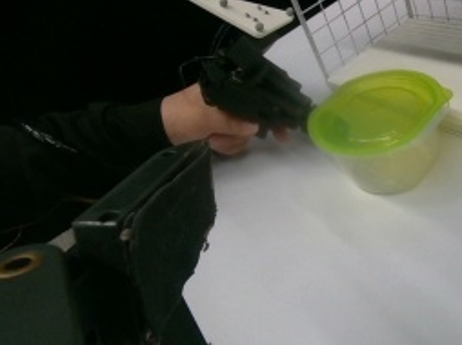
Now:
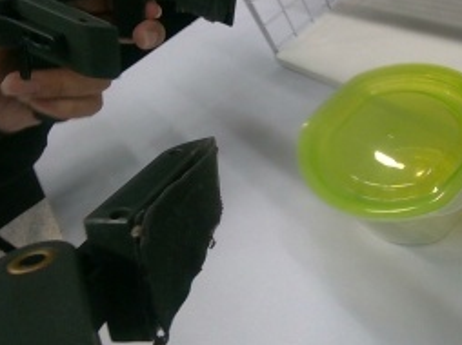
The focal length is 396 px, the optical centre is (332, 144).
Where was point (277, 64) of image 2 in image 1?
[327, 86]
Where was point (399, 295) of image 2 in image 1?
[428, 251]
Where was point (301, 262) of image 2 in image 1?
[347, 230]
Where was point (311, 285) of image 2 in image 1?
[357, 246]
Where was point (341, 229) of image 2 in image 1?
[381, 206]
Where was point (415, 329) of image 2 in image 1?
[441, 274]
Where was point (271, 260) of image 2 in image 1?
[323, 229]
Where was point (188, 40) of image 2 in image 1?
hidden
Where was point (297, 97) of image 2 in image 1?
hidden
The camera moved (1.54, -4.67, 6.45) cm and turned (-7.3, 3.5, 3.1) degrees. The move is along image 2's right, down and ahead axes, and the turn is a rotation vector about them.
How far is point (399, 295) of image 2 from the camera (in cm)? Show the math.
Same point in image 1: (428, 251)
Lens distortion: small
Corrected for the turn = (428, 251) rotated by (7.3, -3.5, -3.1) degrees = (405, 193)
Parallax in y = 193 - 295 = -102 px
Pixels from centre = 193 - 144 = 49 px
Depth = (focal length * move down - pixels from centre * move ahead) / parallax = (396 * (-4.67) - 49 * 6.45) / (-102) = (-1849.32 - 316.05) / (-102) = -2165.37 / (-102) = 21.2 cm
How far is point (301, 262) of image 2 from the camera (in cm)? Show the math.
Same point in image 1: (347, 230)
Lens distortion: small
Corrected for the turn = (347, 230) rotated by (7.3, -3.5, -3.1) degrees = (326, 178)
Parallax in y = 178 - 262 = -84 px
Pixels from centre = 178 - 144 = 34 px
Depth = (focal length * move down - pixels from centre * move ahead) / parallax = (396 * (-4.67) - 34 * 6.45) / (-84) = (-1849.32 - 219.3) / (-84) = -2068.62 / (-84) = 24.6 cm
